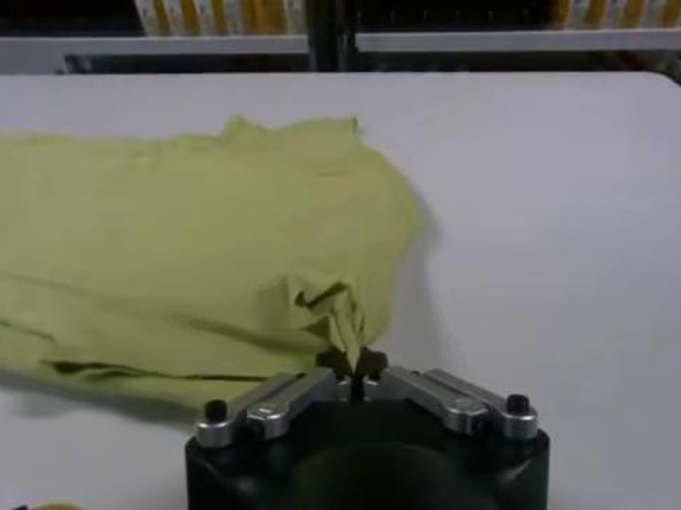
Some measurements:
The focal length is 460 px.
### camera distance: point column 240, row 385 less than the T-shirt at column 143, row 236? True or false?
True.

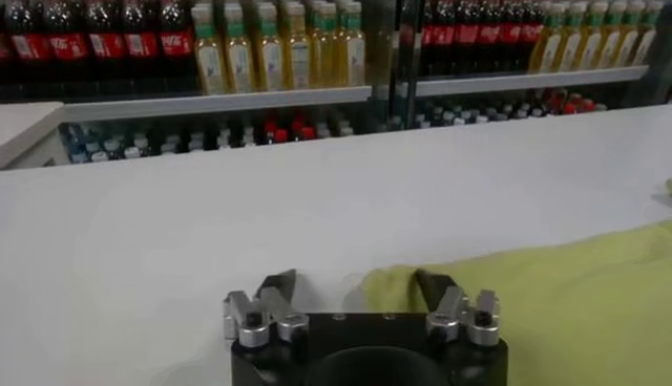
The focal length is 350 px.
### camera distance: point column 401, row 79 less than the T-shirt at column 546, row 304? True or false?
False.

